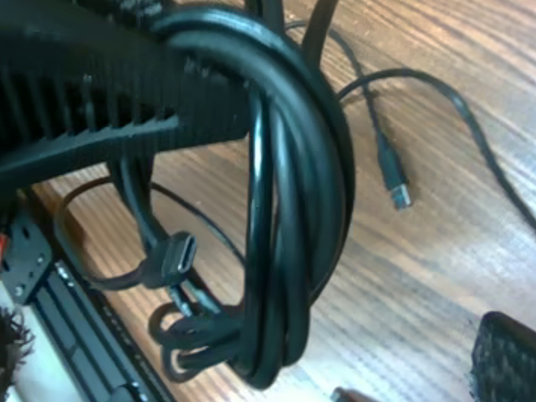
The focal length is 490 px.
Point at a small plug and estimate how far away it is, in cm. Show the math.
Location: (388, 159)
Opposite edges: (380, 133), (405, 208)
Size in the image = √((405 - 380)² + (208 - 133)²) = 79 px
Physical size ≈ 5.0 cm
Distance from the camera = focal length · physical size / size in the image = 490 · 5.0 / 79 = 31.0 cm
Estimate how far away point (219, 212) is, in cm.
37.7
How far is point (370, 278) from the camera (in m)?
0.308
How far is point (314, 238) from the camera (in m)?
0.092
